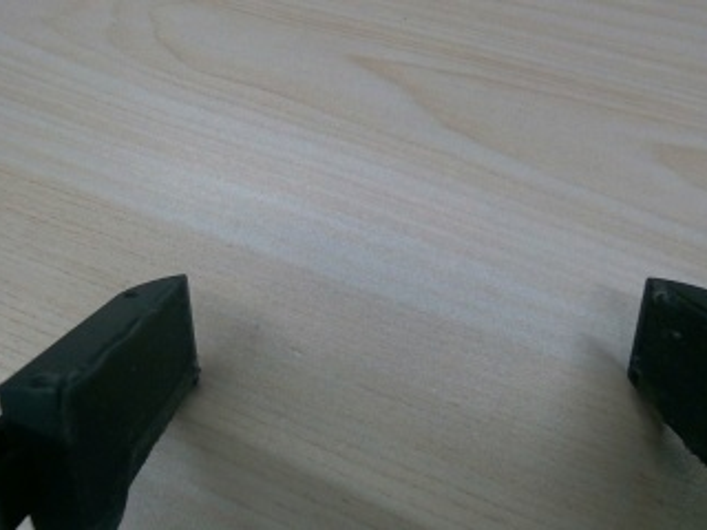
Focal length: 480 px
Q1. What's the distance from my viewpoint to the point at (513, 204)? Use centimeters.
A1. about 11.8 cm

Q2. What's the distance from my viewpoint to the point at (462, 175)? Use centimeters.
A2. about 12.2 cm

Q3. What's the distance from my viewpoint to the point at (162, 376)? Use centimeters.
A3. about 7.4 cm

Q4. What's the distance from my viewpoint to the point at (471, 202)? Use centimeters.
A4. about 11.9 cm

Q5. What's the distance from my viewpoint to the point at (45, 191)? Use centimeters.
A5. about 12.4 cm

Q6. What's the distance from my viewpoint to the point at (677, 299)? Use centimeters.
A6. about 7.3 cm

